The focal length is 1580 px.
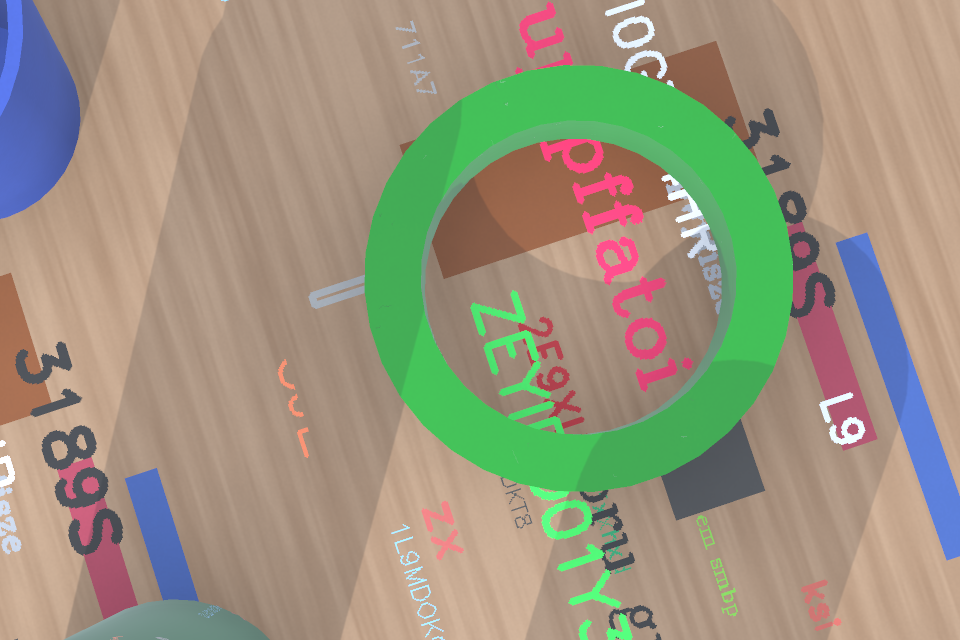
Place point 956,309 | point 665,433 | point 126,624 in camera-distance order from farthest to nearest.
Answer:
point 956,309, point 665,433, point 126,624

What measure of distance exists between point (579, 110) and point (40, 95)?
0.126 metres

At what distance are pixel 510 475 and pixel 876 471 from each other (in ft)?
0.315

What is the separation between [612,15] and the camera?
0.409 meters

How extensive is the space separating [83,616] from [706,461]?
16.2 cm

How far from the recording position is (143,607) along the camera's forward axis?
379 millimetres

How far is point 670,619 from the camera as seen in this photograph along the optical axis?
398mm

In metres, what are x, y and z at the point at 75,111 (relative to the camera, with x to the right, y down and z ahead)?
(-0.102, -0.053, 0.398)

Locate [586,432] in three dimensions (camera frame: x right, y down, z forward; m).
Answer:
(0.027, 0.029, 0.401)

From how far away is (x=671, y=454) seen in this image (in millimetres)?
377

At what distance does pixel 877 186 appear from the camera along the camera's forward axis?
405mm

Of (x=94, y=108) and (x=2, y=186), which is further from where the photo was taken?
(x=94, y=108)

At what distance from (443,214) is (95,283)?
9.1cm

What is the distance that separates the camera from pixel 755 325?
379mm

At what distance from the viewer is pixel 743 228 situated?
14.98 inches

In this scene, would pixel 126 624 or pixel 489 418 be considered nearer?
pixel 126 624

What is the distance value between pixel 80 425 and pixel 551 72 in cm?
14.9

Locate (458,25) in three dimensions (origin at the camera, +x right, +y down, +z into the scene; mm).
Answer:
(-6, -76, 409)

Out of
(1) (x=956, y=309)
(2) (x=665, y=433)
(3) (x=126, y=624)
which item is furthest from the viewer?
(1) (x=956, y=309)

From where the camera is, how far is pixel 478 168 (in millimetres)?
399

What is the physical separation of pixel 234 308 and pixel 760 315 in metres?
0.132

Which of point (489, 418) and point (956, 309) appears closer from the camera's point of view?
point (489, 418)

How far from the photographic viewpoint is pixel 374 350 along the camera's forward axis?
40.3 cm
